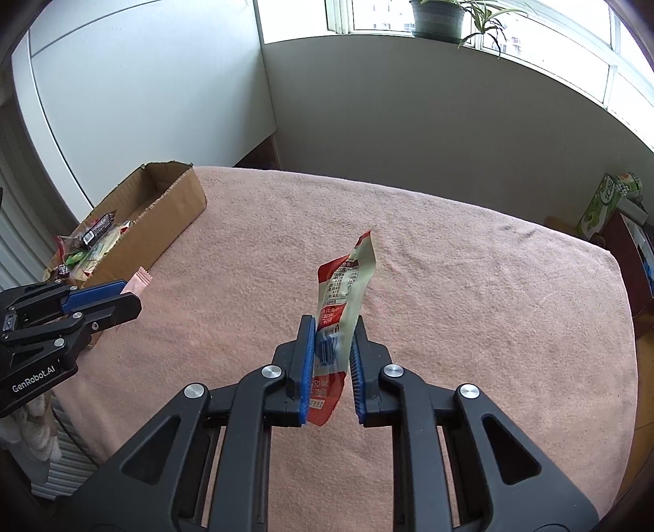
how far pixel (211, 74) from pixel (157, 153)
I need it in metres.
Approximately 0.242 metres.
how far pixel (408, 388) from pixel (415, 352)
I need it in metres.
Approximately 0.120 metres.
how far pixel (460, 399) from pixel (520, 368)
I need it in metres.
Approximately 0.156 metres.
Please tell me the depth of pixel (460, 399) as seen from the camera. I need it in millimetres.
Estimated at 61 millimetres.
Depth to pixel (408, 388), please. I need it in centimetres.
About 6.8 centimetres from the camera.
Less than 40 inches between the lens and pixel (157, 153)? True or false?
True.
